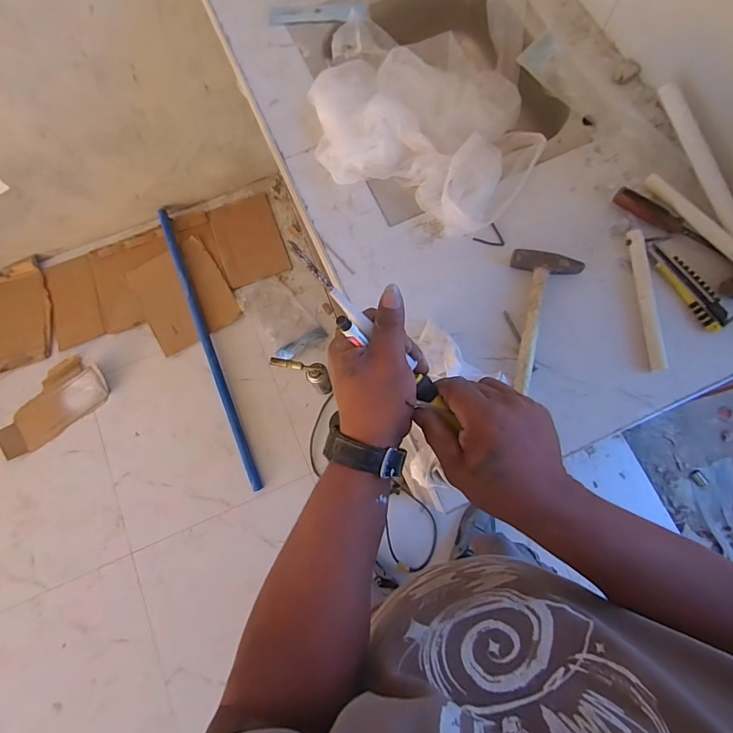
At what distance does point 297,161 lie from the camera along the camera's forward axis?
0.693 metres

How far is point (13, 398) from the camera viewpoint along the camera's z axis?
1441 millimetres

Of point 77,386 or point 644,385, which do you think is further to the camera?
point 77,386

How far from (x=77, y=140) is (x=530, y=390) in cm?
142.5

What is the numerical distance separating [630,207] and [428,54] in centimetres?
50.7

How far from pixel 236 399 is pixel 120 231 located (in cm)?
78.3

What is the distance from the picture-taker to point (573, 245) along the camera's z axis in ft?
2.071

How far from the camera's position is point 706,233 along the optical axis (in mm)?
595

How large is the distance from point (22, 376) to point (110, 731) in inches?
43.08

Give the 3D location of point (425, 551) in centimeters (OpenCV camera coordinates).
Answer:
(17.9, 55.8, 128.8)

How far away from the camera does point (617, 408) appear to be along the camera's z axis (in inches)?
22.14

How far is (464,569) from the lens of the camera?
38.8 centimetres

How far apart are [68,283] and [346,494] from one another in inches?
65.07

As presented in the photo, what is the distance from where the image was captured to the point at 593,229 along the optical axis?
2.068 feet

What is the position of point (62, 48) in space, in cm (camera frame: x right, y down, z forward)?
(-73.4, -76.9, 105.2)

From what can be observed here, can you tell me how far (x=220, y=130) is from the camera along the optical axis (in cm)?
140.7

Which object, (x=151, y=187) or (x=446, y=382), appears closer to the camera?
(x=446, y=382)

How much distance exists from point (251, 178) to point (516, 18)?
3.636ft

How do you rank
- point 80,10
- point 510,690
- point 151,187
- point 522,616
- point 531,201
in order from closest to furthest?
point 510,690 → point 522,616 → point 531,201 → point 80,10 → point 151,187

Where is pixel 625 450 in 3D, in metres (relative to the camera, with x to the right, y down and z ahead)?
(0.792, 0.257, 1.290)

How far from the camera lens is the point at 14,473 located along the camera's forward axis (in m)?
1.393

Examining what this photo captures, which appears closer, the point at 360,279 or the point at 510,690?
the point at 510,690

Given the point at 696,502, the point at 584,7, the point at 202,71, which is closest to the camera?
the point at 584,7
